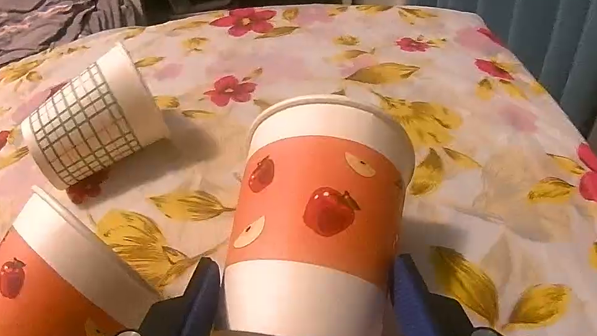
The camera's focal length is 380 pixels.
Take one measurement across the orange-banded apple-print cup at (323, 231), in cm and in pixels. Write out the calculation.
Physical span ≈ 5.1 cm
Edge pixels: (234, 214), (395, 246)
Span in the image = sqrt((395 - 234)^2 + (246 - 214)^2) = 164 px
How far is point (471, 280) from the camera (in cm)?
15.4
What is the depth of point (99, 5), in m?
1.011
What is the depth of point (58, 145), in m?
0.180
